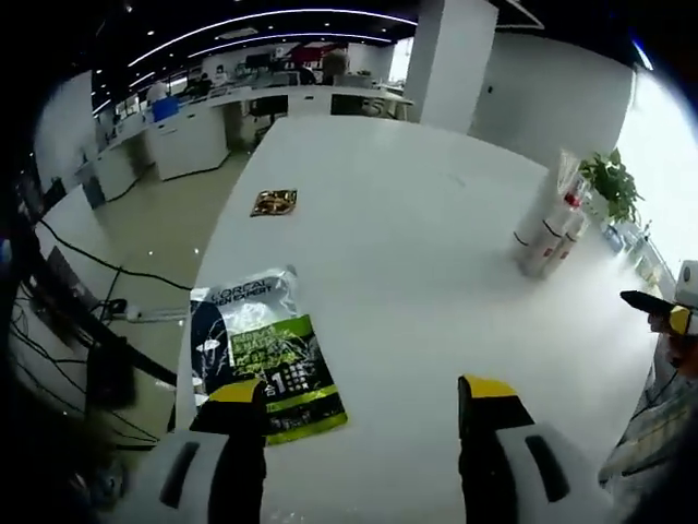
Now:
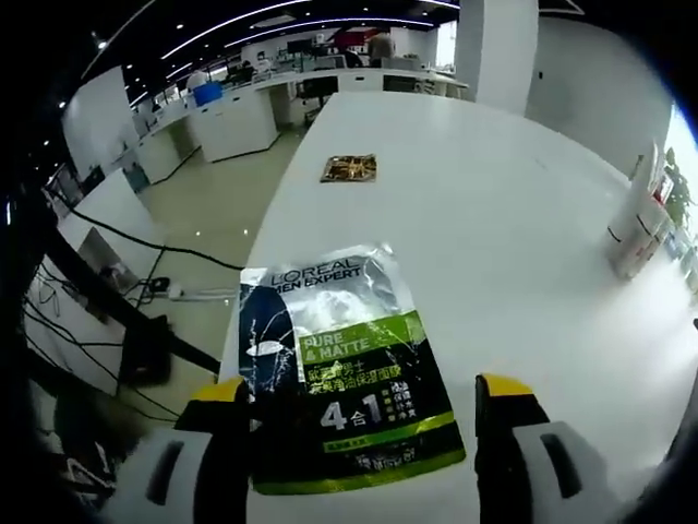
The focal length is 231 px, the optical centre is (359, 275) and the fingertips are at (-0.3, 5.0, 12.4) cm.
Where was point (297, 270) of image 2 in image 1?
[229, 289]
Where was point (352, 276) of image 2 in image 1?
[266, 292]
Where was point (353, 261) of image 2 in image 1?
[267, 281]
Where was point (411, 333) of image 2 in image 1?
[303, 330]
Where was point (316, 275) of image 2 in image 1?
[242, 292]
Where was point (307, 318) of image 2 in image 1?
[235, 323]
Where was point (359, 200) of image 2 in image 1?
[280, 230]
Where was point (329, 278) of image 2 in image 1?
[250, 294]
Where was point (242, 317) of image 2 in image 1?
[193, 324]
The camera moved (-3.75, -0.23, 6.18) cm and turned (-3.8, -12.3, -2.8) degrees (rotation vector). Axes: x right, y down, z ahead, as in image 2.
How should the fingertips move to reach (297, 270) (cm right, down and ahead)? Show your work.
In image 1: (229, 289)
Lens distortion: too large to triangulate
Depth by eye: about 16.4 cm
Right of the camera = (x - centre x) * depth / focal length = (297 - 359) * 16.4 / 231 = -4.4 cm
Down from the camera = (y - centre y) * depth / focal length = (270 - 275) * 16.4 / 231 = -0.4 cm
From the fingertips = (right, down, depth) - fingertips = (-4.4, -0.4, 16.4) - (-0.3, 5.0, 12.4) = (-4.1, -5.4, 4.0) cm
Between the fingers? no
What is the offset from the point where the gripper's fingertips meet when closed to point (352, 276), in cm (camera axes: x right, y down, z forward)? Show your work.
In image 1: (266, 292)
Lens distortion: too large to triangulate
Depth by eye: about 15.9 cm
Right of the camera = (x - centre x) * depth / focal length = (352 - 359) * 15.9 / 231 = -0.5 cm
Down from the camera = (y - centre y) * depth / focal length = (276 - 275) * 15.9 / 231 = 0.1 cm
From the fingertips = (right, down, depth) - fingertips = (-0.5, 0.1, 15.9) - (-0.3, 5.0, 12.4) = (-0.2, -4.9, 3.5) cm
Between the fingers? no
